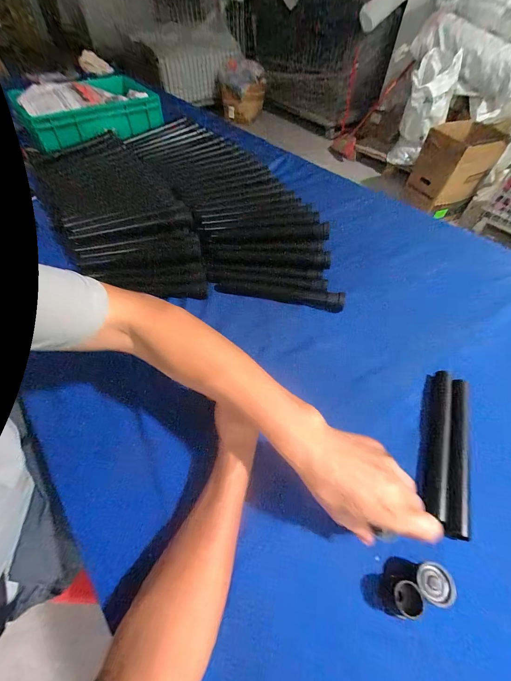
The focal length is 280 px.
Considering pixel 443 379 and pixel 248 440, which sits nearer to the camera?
pixel 248 440

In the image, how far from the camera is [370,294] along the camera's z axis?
584 millimetres

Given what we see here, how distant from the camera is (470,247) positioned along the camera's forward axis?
630mm

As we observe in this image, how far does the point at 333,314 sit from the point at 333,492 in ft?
1.152

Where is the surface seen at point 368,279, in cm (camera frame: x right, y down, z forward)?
(23.9, -13.1, 60.2)

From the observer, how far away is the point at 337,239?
23.76 inches

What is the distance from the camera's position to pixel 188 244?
1.952 feet

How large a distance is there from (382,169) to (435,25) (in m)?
0.773

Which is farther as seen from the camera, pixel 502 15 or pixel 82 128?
pixel 502 15

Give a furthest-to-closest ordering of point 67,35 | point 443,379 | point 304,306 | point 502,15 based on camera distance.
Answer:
point 502,15, point 67,35, point 304,306, point 443,379

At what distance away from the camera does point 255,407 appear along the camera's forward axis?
27.9 cm

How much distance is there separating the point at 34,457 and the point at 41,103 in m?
0.916

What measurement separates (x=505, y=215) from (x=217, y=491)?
2.192m

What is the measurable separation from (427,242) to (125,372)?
0.676m

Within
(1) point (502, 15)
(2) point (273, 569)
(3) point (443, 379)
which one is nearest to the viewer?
(2) point (273, 569)

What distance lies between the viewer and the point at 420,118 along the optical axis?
5.969 ft

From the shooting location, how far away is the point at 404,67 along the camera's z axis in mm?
1984

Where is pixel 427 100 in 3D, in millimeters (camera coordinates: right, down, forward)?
(1035, -1450, 1723)

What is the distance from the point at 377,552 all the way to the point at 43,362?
0.513 meters

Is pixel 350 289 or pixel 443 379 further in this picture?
pixel 350 289

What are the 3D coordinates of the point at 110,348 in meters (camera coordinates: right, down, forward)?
(-0.158, 0.008, 0.303)

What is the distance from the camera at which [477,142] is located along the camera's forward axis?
5.215 ft

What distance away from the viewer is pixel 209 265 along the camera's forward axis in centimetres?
58.8
